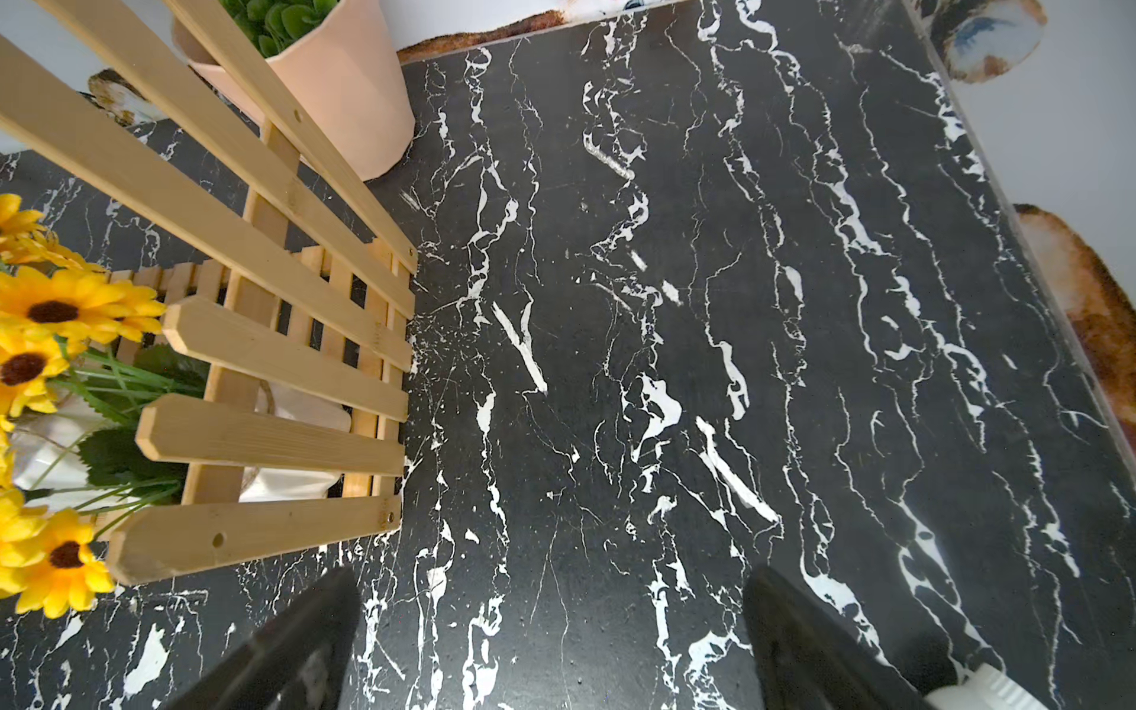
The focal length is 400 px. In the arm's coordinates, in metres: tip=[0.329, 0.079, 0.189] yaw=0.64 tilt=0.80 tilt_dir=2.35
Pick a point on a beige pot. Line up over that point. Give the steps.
Beige pot: pixel (319, 80)
Where the gripper would land: (592, 533)
Gap right in the image ≈ -0.170 m
Gap up in the image ≈ 0.270 m
Image right, in the arm's axes = (cos(yaw), sin(yaw)) = (cos(0.64), sin(0.64)) = (0.802, 0.597)
Image up, in the arm's axes = (-sin(yaw), cos(yaw)) = (-0.597, 0.802)
Move = gap right × image right + gap up × image up = -0.170 × (0.802, 0.597) + 0.270 × (-0.597, 0.802) = (-0.298, 0.115) m
New position = tip + move = (0.329, 0.079) + (-0.298, 0.115) = (0.031, 0.194) m
Distance to move = √((-0.298)² + 0.115²) = 0.319 m
Lined up before the move (within 0.02 m)? 0.319 ≥ 0.02, so no
